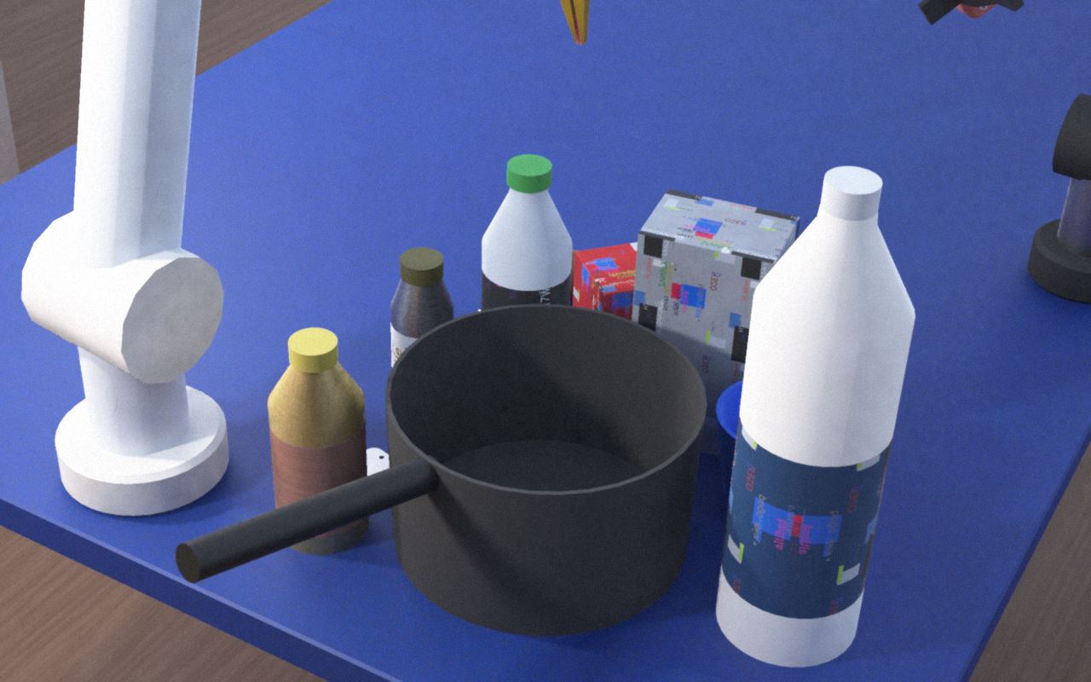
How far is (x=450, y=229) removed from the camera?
4.671 feet

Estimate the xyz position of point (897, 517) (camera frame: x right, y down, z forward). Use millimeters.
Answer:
(238, 119, 1130)

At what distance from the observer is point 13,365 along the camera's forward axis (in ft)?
4.074

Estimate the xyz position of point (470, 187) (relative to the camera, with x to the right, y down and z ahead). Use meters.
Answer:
(-0.066, -0.137, 1.486)

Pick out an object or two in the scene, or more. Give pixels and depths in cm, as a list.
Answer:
- pot (525, 432): 117.6 cm

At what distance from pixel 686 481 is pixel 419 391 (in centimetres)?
19.5

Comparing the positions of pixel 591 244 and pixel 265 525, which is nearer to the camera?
pixel 265 525

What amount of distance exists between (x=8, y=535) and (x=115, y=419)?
1.030 metres

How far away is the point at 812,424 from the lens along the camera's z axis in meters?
0.909

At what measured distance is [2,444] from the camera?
3.819 ft

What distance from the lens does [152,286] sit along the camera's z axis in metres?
1.020

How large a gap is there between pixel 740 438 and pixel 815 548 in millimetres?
76

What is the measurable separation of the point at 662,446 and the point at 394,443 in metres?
0.203

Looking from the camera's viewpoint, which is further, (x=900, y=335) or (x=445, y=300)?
(x=445, y=300)

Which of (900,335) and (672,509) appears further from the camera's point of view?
(672,509)

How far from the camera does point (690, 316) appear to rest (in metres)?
1.123

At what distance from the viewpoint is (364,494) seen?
942 mm

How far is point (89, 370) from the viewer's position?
1.073 meters
